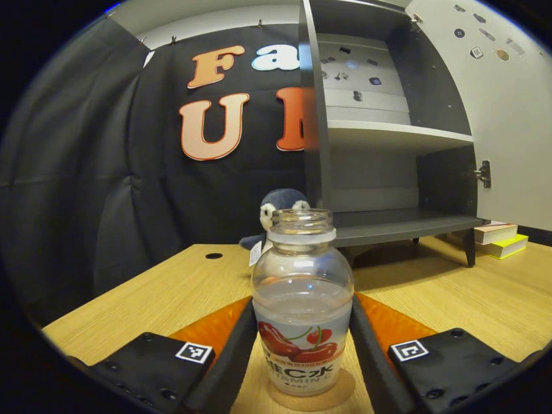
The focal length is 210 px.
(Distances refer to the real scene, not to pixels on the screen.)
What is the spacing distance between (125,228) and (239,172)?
531 mm

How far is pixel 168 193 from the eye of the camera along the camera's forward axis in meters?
0.79

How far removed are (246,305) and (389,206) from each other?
539mm

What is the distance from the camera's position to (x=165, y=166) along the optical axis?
778mm

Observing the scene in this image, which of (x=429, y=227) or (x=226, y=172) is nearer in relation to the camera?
(x=429, y=227)

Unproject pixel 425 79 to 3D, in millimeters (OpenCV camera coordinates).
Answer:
(417, -424, 368)

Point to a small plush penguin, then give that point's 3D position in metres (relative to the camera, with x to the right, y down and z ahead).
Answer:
(276,204), at (0.000, -0.006, 0.372)

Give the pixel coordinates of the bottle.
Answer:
[302,304]

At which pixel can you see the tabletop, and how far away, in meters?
(159, 294), 0.345 meters

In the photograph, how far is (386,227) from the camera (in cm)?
33.3

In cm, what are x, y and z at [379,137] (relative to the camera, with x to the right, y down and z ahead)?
(18.6, -14.6, 32.7)

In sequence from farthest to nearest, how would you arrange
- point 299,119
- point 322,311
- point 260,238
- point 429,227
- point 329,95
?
point 299,119 → point 329,95 → point 260,238 → point 429,227 → point 322,311

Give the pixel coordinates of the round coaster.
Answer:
[311, 398]

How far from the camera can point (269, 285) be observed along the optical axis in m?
0.11

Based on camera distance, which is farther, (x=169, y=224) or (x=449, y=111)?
(x=169, y=224)

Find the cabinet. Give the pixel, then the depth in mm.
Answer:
(386, 161), 520 mm

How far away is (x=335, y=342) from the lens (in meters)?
0.10

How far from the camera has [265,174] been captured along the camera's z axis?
0.72 metres

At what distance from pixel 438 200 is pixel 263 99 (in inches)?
28.36

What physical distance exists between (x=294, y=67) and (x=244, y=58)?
10.09 inches

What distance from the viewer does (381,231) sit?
1.029 feet

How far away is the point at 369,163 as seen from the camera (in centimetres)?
52.4
